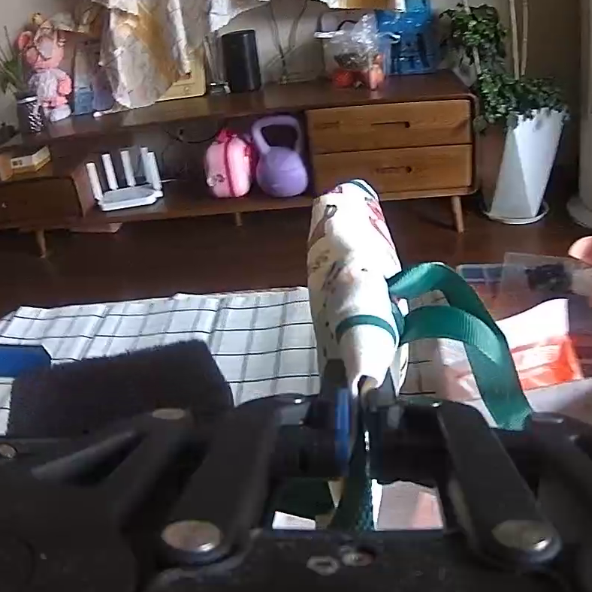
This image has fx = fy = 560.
Answer: to be horizontally centred in the photo, the wooden sideboard at (x=402, y=137) moves left.
For the wooden sideboard at (x=402, y=137) to get to the pink case at (x=231, y=157), it must be dragged across the image to the left.
With respect to the lilac kettlebell, the wooden sideboard at (x=402, y=137) is positioned to the right in the frame.
